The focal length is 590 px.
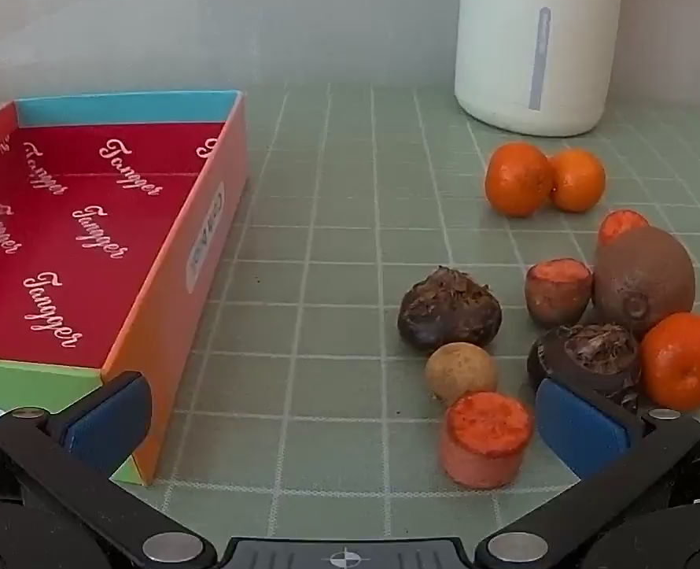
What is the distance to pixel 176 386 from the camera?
221mm

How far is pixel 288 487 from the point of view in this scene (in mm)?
191

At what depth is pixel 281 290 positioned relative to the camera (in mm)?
277

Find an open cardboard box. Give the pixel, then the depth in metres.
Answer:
(164, 322), 0.203 metres

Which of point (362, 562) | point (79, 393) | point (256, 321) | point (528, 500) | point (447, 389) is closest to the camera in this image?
point (362, 562)

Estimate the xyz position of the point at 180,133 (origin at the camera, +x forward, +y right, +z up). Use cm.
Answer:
(34.8, -10.6, 9.3)

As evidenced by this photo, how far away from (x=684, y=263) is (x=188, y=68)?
0.465m

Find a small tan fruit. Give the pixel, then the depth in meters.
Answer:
[461,371], 0.203 meters

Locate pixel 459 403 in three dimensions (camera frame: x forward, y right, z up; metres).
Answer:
(0.194, 0.037, -0.040)

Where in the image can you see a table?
(346, 181)

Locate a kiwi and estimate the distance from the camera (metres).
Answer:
(646, 279), 0.223 metres

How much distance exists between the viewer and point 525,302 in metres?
0.270

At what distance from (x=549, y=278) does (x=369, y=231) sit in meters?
0.110

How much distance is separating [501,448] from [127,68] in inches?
19.95

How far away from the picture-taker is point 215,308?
265mm

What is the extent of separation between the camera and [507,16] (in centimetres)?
37.7

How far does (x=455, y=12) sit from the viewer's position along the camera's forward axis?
481 mm

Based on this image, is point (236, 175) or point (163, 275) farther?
point (236, 175)

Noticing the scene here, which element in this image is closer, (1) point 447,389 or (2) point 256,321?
(1) point 447,389

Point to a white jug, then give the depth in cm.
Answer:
(535,6), 36.4 cm

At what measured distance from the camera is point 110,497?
70mm

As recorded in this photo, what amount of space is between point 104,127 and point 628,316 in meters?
0.321
